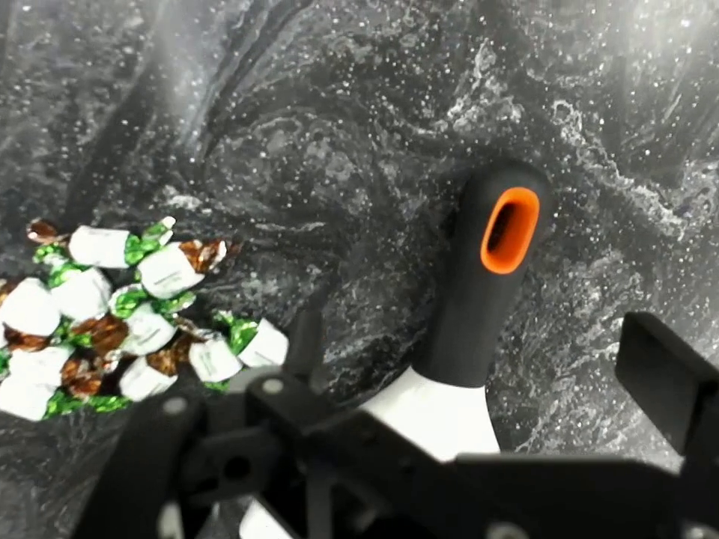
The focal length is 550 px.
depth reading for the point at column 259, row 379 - 12 cm
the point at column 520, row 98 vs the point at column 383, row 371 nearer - the point at column 520, row 98
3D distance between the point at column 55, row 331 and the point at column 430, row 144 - 17 cm
